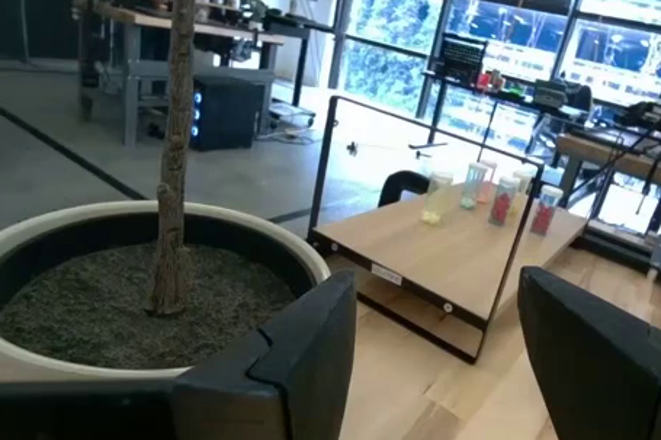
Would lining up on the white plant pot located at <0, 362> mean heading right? No
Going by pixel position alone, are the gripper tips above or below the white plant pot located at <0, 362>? Above
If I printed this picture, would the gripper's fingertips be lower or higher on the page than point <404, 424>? Higher
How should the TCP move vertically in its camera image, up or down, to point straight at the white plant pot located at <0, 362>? down
